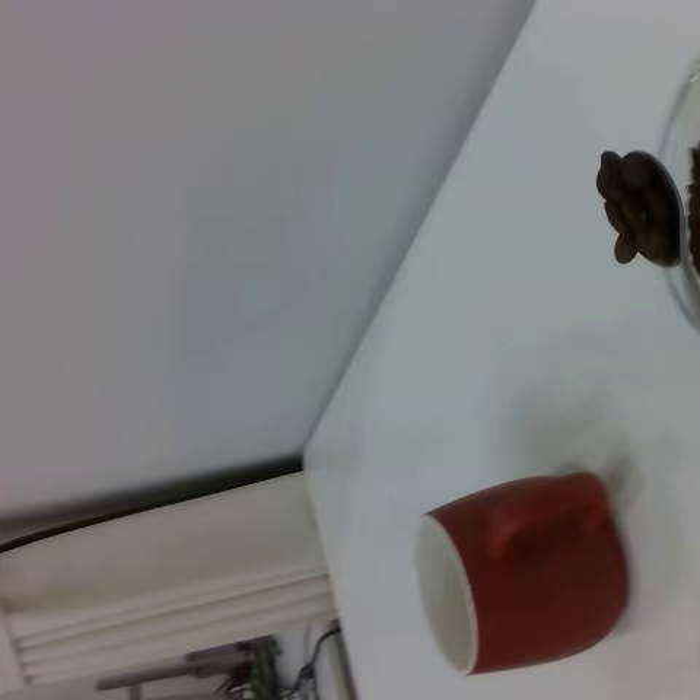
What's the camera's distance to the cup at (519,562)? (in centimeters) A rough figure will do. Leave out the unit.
41
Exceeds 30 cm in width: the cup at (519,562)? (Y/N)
N
